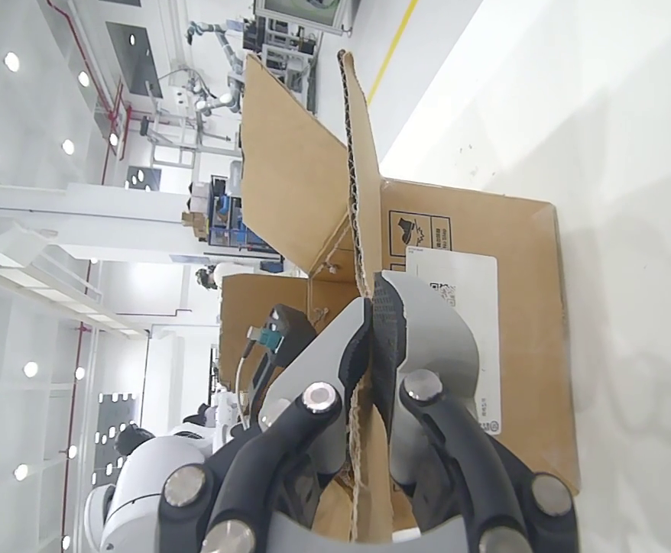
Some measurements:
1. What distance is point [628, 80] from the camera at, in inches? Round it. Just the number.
9
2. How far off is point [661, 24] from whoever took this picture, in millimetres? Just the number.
203
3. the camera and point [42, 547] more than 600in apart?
no
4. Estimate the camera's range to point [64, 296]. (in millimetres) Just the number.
7026
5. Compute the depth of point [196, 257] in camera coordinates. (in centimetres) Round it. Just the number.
713
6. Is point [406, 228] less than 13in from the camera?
yes
